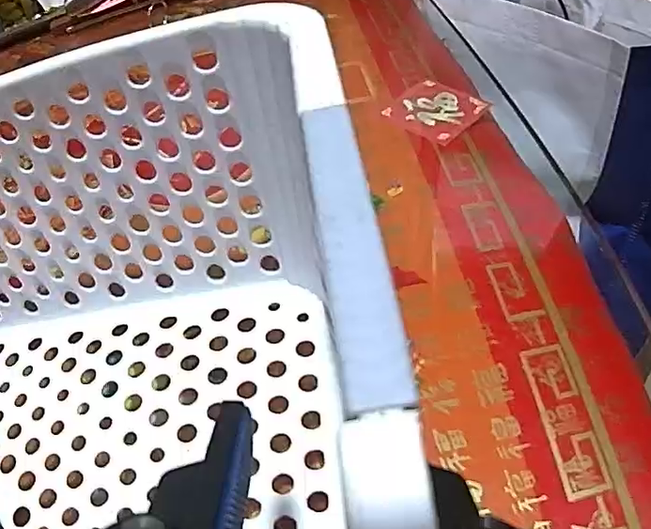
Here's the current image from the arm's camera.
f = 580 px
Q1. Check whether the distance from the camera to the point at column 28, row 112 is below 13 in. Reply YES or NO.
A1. YES

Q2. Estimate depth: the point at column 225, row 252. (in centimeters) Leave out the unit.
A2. 21.3

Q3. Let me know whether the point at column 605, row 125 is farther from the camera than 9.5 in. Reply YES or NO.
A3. YES

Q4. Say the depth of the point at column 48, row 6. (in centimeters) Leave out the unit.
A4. 53.4

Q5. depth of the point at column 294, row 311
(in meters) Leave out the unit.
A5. 0.216

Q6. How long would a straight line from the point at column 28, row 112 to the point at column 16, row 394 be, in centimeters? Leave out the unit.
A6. 11.3

